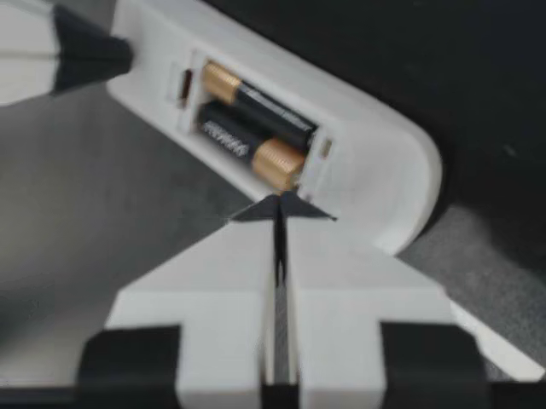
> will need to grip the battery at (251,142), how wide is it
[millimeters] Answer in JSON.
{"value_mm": 13}
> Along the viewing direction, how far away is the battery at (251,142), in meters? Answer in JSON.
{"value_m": 0.177}
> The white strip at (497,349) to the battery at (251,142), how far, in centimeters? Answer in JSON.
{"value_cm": 10.0}
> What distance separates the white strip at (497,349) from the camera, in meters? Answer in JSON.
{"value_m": 0.165}
